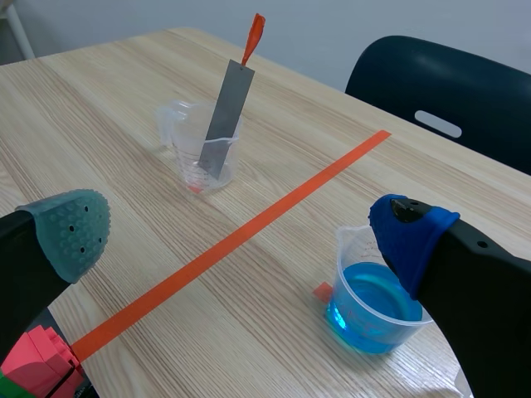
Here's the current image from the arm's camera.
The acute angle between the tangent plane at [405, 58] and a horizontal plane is 71°.
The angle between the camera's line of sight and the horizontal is 45°.
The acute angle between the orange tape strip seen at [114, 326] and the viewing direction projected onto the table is 42°.
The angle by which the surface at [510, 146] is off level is 81°.
